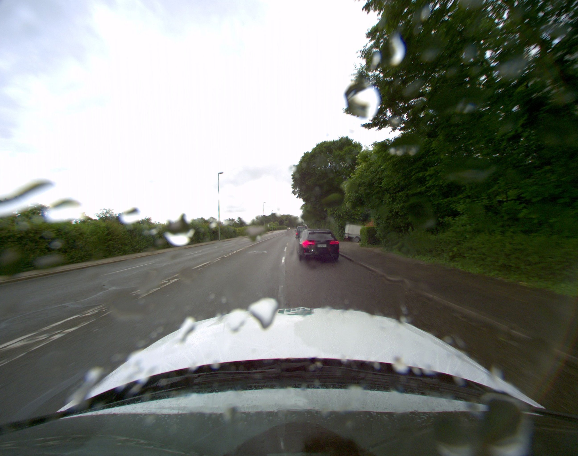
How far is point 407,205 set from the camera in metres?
9.30

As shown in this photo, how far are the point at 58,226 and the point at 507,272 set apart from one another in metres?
19.1

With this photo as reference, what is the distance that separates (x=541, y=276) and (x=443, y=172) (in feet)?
14.2

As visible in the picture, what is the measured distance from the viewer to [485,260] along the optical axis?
5787mm

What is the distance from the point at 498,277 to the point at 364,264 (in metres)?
3.85

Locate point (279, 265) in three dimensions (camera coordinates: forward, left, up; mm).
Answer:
(8944, 546, -1605)

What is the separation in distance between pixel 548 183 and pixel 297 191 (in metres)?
29.0

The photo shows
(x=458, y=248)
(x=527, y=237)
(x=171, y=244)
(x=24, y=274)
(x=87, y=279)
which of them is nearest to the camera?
(x=527, y=237)

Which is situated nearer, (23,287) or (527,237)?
(527,237)

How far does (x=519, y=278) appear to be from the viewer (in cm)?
495

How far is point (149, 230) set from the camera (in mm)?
19312

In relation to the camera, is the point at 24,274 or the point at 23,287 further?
the point at 24,274

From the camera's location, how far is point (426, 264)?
736 centimetres

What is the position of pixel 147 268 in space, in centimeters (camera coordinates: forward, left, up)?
(916, 618, -176)

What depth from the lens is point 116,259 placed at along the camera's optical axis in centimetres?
1315

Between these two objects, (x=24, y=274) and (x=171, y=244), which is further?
(x=171, y=244)

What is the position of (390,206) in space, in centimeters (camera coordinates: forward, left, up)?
(1000, -450, 91)

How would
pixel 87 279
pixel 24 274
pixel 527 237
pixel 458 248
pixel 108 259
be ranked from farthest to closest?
pixel 108 259 > pixel 24 274 > pixel 87 279 > pixel 458 248 > pixel 527 237

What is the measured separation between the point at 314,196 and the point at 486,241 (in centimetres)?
2381

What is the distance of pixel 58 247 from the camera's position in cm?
1154

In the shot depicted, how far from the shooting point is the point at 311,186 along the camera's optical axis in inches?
1183

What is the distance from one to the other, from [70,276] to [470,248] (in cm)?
1393

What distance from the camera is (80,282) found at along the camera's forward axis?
6.99 meters
